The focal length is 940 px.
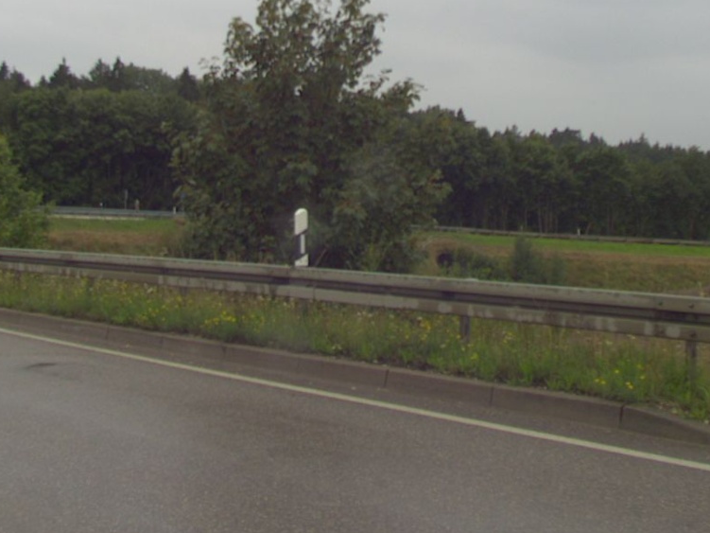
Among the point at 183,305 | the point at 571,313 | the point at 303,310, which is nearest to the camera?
the point at 571,313

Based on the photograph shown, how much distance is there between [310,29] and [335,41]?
21.2 inches

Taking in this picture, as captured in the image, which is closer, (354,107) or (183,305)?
(183,305)

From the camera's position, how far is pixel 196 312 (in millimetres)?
9927

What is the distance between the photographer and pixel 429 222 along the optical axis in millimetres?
14063

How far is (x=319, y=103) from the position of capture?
15992mm

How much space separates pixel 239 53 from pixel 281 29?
838 millimetres

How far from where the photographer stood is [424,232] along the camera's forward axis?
14994 millimetres

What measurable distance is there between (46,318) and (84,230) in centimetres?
6369

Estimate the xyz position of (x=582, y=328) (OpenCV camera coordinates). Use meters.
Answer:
(1.92, 0.50, 8.23)

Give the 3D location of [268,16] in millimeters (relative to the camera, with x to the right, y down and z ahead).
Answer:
(-1297, -3677, 14003)

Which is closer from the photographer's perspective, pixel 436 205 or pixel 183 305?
pixel 183 305

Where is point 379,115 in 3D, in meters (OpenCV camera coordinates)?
(0.39, -2.32, 14.85)

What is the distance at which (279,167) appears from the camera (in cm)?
1506

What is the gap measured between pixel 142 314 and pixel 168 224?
70.2 meters

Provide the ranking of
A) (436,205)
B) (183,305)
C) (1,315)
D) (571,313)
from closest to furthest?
1. (571,313)
2. (183,305)
3. (1,315)
4. (436,205)

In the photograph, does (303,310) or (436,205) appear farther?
(436,205)

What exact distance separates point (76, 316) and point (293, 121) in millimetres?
5097

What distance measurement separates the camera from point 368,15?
15691 millimetres

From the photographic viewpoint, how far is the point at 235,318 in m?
9.37

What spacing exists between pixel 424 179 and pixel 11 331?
6.16m

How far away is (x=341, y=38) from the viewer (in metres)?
15.0

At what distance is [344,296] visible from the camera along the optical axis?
8.80 metres
